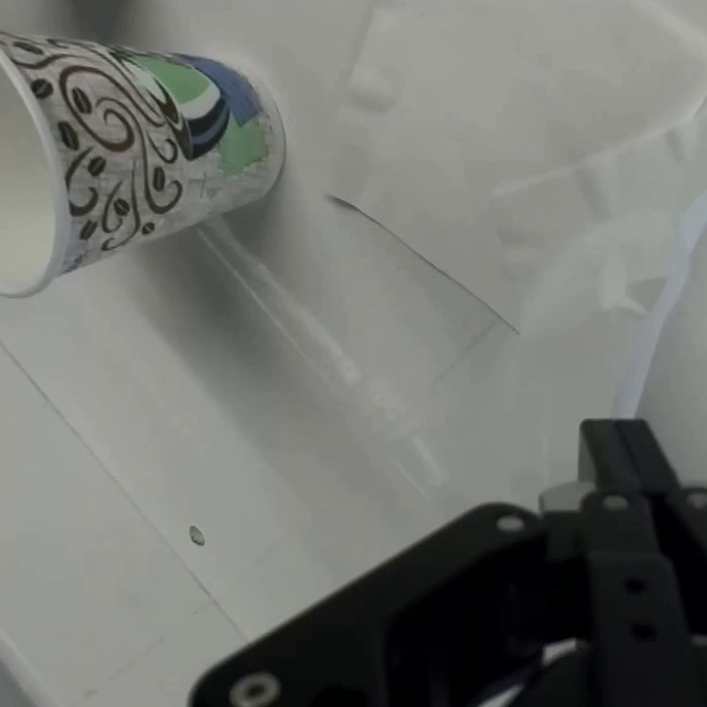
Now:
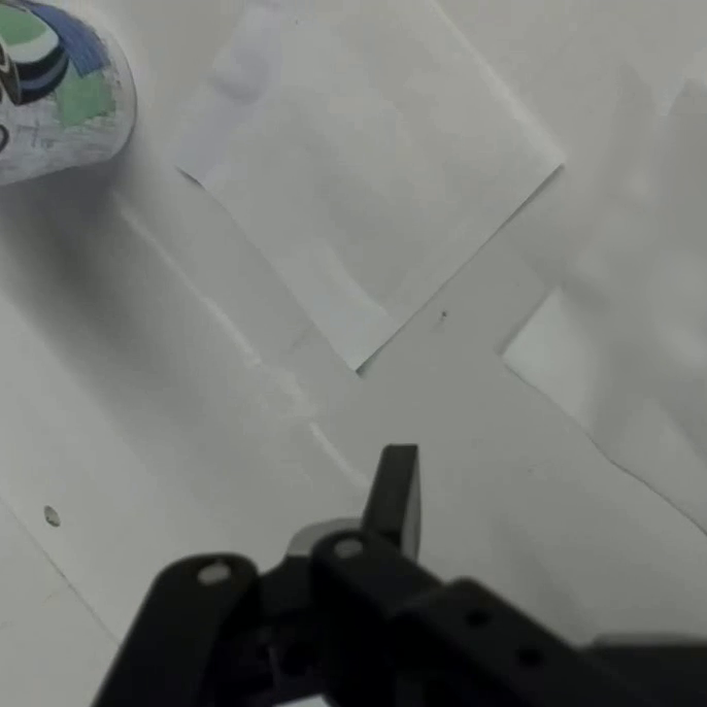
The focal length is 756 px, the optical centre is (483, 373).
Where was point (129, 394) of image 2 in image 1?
[273, 421]
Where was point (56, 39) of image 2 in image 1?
[218, 92]
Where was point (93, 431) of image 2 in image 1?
[237, 456]
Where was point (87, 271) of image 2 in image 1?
[233, 305]
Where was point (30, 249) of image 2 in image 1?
[178, 286]
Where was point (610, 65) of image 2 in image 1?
out of view
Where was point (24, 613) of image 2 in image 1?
[175, 628]
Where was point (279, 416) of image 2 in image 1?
[425, 444]
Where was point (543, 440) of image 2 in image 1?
[704, 470]
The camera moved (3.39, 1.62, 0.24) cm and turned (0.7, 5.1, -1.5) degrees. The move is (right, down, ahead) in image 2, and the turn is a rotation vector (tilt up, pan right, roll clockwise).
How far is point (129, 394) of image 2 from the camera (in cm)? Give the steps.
In image 1: (273, 421)
Lens distortion: small
With the camera's turn undone = (273, 421) rotated by (-0.7, -5.1, 1.5) degrees = (197, 425)
Disparity in x = 197 - 129 = 68 px
Pixels from centre = 197 - 483 = -286 px
Depth = (focal length * move right - pixels from centre * move ahead) / disparity = (756 * 3.39 - (-286) * 0.24) / 68 = (2562.84 - (-68.64)) / 68 = 2631.48 / 68 = 38.7 cm
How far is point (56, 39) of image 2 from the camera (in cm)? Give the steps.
In image 1: (218, 92)
Lens distortion: small
With the camera's turn undone = (218, 92) rotated by (-0.7, -5.1, 1.5) degrees = (149, 85)
Disparity in x = 149 - 56 = 93 px
Pixels from centre = 149 - 483 = -334 px
Depth = (focal length * move right - pixels from centre * move ahead) / disparity = (756 * 3.39 - (-334) * 0.24) / 93 = (2562.84 - (-80.16)) / 93 = 2643 / 93 = 28.4 cm
